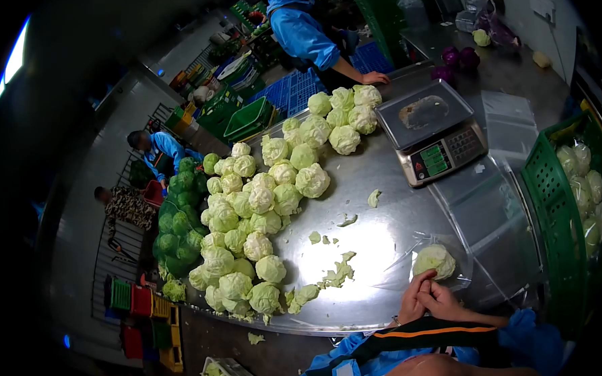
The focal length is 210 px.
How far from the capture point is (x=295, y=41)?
0.834m

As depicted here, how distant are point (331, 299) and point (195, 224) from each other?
37.97 inches

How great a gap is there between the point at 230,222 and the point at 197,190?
29.77 inches

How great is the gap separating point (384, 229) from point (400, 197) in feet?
0.422

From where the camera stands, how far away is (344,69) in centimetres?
92.8

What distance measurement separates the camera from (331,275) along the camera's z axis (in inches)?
27.09

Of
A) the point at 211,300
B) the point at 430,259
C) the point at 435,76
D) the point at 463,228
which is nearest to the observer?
the point at 430,259

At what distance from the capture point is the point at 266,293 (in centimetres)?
69.5

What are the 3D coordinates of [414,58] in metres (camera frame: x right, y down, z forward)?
(0.938, -1.067, 1.277)

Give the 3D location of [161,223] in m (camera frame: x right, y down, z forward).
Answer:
(-0.965, 0.256, 1.189)

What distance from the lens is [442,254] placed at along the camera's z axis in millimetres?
429

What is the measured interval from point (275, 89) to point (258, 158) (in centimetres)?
300.8

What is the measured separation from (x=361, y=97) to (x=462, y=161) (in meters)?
0.525

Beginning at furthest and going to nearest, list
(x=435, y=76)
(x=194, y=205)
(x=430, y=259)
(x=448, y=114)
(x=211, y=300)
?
(x=194, y=205) > (x=211, y=300) > (x=435, y=76) > (x=448, y=114) > (x=430, y=259)

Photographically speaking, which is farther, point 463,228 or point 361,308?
point 361,308

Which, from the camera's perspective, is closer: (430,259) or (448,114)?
(430,259)

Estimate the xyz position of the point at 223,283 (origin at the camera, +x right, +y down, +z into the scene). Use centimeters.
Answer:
(-30.5, 37.7, 71.0)

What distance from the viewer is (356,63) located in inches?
98.64

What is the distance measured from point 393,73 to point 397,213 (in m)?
0.774

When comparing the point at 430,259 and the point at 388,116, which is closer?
the point at 430,259

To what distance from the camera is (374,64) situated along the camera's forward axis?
232.2 centimetres

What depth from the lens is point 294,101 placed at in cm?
288.4

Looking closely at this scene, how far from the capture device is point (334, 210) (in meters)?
0.821
